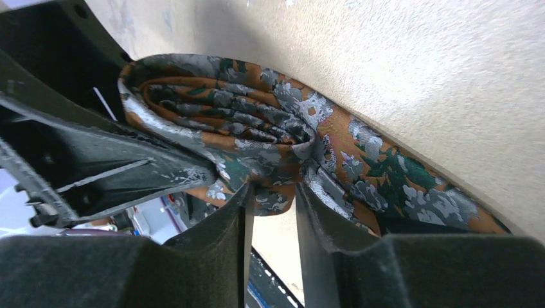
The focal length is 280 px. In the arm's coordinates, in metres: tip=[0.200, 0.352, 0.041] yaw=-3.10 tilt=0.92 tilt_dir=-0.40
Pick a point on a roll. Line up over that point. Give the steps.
Roll: pixel (257, 128)
Going straight down, the gripper lands at: (274, 186)
Error right in the picture ≈ -0.021 m
Error up in the picture ≈ 0.026 m
Picture right, in the arm's axes = (cos(yaw), sin(yaw)) = (cos(-3.10), sin(-3.10)) = (-0.999, -0.042)
Picture up, in the arm's axes = (-sin(yaw), cos(yaw)) = (0.042, -0.999)
Move = error right · picture right + error up · picture up = -0.021 · (-0.999, -0.042) + 0.026 · (0.042, -0.999) = (0.022, -0.025) m
Goal = tip + move = (0.200, 0.352) + (0.022, -0.025) = (0.222, 0.327) m
Length of the move = √(0.022² + (-0.025)²) = 0.033 m
Lined up before the move (within 0.02 m)? 0.033 ≥ 0.02, so no
